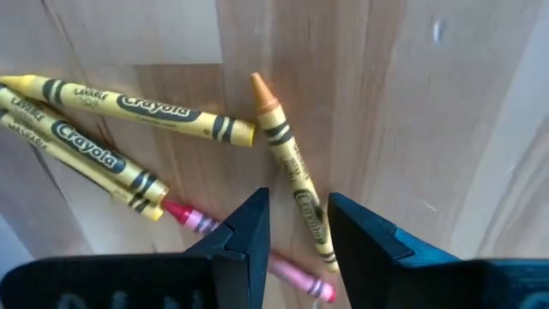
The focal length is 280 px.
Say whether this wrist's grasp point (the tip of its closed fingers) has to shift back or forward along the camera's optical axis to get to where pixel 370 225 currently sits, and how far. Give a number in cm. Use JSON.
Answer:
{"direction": "back", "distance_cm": 3.3}

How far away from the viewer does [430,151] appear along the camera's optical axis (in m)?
0.097

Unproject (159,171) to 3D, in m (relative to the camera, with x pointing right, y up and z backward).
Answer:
(-0.051, -0.007, -0.117)

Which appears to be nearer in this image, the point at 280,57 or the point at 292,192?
the point at 280,57

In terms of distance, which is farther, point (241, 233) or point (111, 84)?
point (111, 84)

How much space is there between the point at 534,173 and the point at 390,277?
7.6 centimetres

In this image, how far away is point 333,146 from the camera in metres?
0.101

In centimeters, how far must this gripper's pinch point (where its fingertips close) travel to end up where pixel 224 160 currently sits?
3.6

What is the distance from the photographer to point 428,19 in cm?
7.7

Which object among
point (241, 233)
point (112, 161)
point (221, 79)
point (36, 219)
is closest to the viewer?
point (241, 233)

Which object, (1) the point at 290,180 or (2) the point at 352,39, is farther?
(1) the point at 290,180

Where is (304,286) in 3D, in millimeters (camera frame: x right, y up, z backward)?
(12, -65, -137)

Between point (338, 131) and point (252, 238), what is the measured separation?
0.162 feet

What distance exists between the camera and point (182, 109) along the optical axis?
99 millimetres

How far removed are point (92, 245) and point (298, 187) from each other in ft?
0.403

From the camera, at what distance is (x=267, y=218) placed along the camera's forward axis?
9.0 cm

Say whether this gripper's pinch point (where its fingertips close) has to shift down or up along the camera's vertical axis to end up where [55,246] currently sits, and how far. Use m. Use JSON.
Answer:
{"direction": "down", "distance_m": 0.033}

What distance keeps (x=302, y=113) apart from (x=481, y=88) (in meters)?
0.056

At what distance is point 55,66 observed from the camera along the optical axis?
0.324ft

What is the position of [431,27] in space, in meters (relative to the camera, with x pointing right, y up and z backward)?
(0.043, 0.036, -0.078)

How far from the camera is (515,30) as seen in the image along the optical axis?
2.98 inches

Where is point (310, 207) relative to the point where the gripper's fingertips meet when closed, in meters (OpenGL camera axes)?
(0.002, -0.002, -0.002)

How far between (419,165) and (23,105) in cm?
15.2

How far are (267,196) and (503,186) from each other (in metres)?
0.086

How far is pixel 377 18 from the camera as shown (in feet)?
0.258

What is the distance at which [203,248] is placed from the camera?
0.062m

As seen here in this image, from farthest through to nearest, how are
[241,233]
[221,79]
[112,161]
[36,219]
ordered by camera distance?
[36,219]
[112,161]
[221,79]
[241,233]
